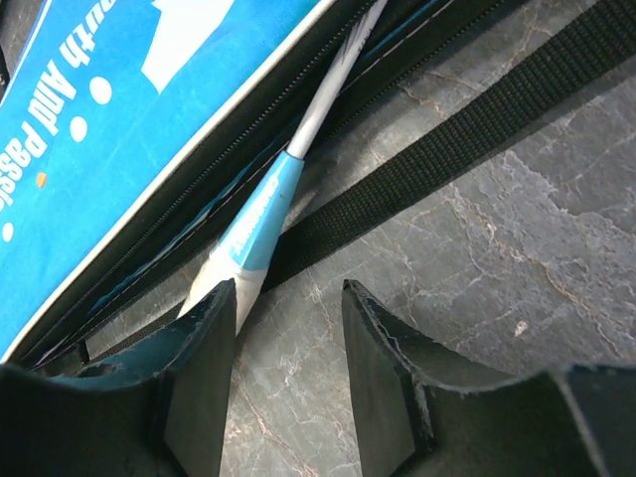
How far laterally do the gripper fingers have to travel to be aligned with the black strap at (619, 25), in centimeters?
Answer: right 10.1 cm
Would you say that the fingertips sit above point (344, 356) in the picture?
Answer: yes
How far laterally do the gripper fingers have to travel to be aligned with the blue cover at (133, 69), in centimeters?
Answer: left 7.1 cm
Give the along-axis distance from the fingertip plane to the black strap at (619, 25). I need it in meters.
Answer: approximately 0.052 m
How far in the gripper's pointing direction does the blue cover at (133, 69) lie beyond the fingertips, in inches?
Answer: approximately 3.9 in
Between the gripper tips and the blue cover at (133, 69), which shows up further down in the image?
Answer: the gripper tips
